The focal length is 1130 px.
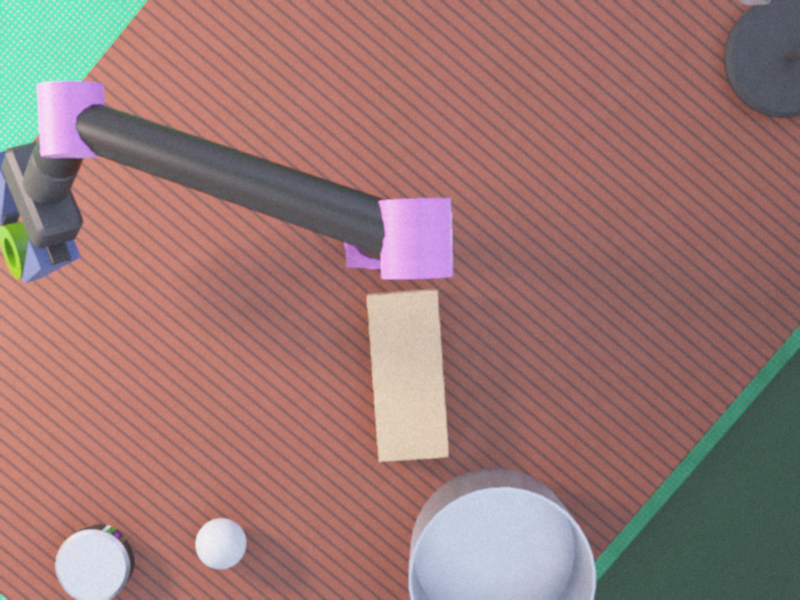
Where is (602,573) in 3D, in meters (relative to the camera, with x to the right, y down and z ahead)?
(0.353, 0.477, 1.969)

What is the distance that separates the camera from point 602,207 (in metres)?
1.298

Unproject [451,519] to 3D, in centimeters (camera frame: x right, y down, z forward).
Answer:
(6.0, 25.6, 131.5)

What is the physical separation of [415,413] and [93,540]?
39.5cm

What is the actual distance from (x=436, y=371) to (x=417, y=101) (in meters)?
0.309

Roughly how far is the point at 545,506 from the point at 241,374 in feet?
1.264

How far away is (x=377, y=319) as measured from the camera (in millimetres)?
1265

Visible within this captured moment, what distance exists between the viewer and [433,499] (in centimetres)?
128.8

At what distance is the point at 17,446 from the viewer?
1.316m

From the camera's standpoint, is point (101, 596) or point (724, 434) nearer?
point (101, 596)

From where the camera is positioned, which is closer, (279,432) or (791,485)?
(279,432)

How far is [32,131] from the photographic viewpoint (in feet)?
6.324

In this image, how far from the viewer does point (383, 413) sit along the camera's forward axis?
127.1cm

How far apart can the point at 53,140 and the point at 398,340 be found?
19.47 inches

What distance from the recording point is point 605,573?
1.962 m

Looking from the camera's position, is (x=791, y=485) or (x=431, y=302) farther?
(x=791, y=485)

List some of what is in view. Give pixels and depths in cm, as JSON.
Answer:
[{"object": "box", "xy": [407, 375], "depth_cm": 126.9}]

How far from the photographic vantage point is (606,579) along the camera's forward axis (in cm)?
193.8
